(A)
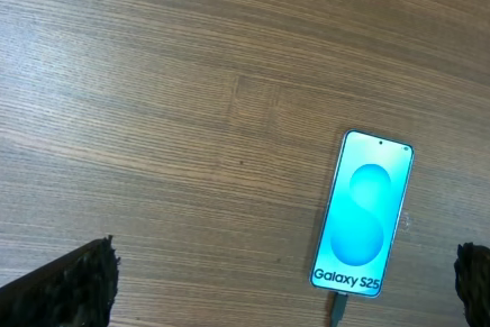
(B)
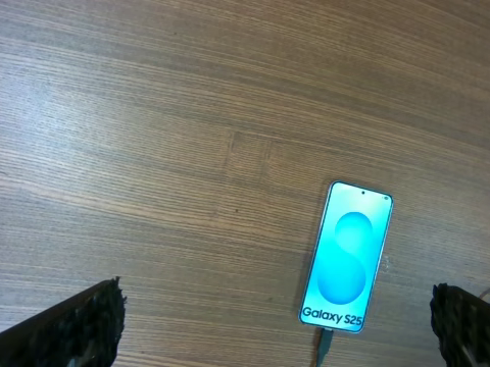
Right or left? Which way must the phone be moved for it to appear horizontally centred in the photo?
left
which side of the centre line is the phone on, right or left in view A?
right
